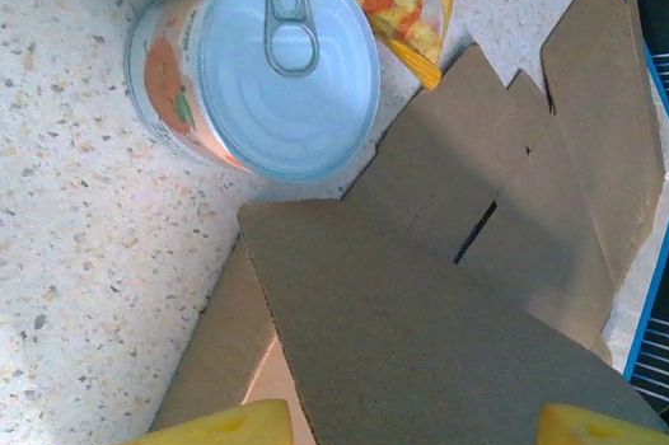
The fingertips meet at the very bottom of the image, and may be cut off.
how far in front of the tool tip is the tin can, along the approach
0.104 m
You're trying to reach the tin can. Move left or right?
left
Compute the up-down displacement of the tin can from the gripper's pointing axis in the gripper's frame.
up by 0.053 m
